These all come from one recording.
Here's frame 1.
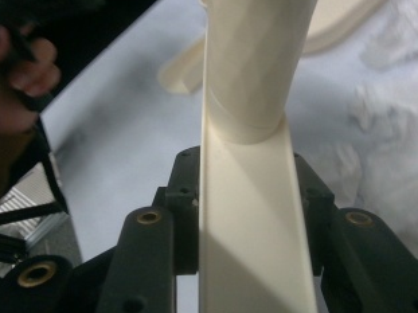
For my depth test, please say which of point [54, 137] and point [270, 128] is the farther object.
Between point [54, 137] and point [270, 128], the more distant from the lens is point [54, 137].
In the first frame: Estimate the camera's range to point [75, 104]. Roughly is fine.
Point [75, 104] is at a depth of 36 cm.
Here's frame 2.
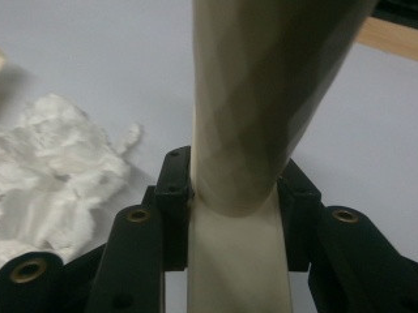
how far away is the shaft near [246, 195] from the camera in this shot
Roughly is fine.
From the lens, the shaft near [246, 195] is about 7 cm away.
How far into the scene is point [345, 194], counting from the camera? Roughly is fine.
Point [345, 194] lies at roughly 21 cm from the camera.
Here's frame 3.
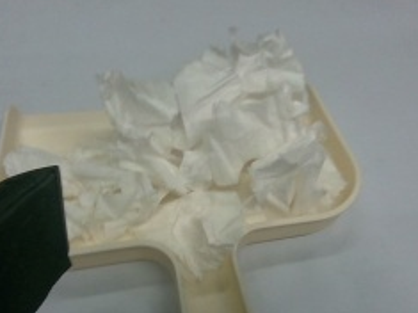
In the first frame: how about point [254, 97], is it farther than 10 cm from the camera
No.
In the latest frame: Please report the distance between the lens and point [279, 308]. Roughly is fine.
In camera coordinates, point [279, 308] has a depth of 16 cm.
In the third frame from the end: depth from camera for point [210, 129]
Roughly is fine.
The camera sees point [210, 129] at a depth of 9 cm.
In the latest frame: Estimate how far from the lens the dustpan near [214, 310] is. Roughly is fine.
The dustpan near [214, 310] has a depth from the camera of 16 cm.
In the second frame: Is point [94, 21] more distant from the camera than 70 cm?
No.
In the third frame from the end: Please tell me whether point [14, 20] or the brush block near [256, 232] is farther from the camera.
Between point [14, 20] and the brush block near [256, 232], the one lying at greater depth is point [14, 20].
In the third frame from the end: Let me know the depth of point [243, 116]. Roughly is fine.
Point [243, 116] lies at roughly 8 cm from the camera.
